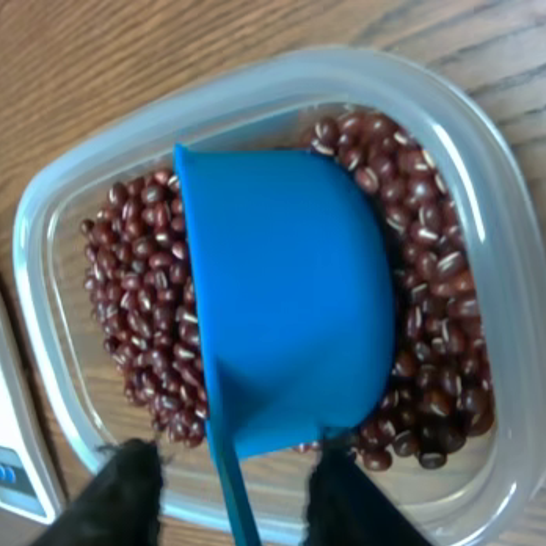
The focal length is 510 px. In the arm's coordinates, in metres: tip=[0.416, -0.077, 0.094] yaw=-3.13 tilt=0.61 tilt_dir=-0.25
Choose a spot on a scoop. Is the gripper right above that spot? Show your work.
Scoop: pixel (286, 298)
Going straight down, the gripper lands at: (302, 412)
Offset right in the picture ~ -0.005 m
Offset up in the picture ~ 0.026 m
Picture right, in the arm's axes = (cos(yaw), sin(yaw)) = (cos(-3.13), sin(-3.13)) = (-1.000, -0.012)
Picture up, in the arm's axes = (-sin(yaw), cos(yaw)) = (0.012, -1.000)
Move = offset right * picture right + offset up * picture up = -0.005 * (-1.000, -0.012) + 0.026 * (0.012, -1.000) = (0.005, -0.026) m
Goal = tip + move = (0.416, -0.077) + (0.005, -0.026) = (0.421, -0.103) m
Length of the move = sqrt(0.005**2 + (-0.026)**2) = 0.026 m
Lined up (within 0.02 m)? 0.026 >= 0.02, so no
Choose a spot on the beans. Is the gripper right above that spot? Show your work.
Beans: pixel (131, 298)
Going straight down, the gripper lands at: (302, 412)
Offset right in the picture ~ -0.081 m
Offset up in the picture ~ 0.005 m
Picture right, in the arm's axes = (cos(yaw), sin(yaw)) = (cos(-3.13), sin(-3.13)) = (-1.000, -0.012)
Picture up, in the arm's axes = (-sin(yaw), cos(yaw)) = (0.012, -1.000)
Move = offset right * picture right + offset up * picture up = -0.081 * (-1.000, -0.012) + 0.005 * (0.012, -1.000) = (0.081, -0.004) m
Goal = tip + move = (0.416, -0.077) + (0.081, -0.004) = (0.497, -0.081) m
Length of the move = sqrt(0.081**2 + (-0.004)**2) = 0.081 m
Lined up (within 0.02 m)? 0.081 >= 0.02, so no
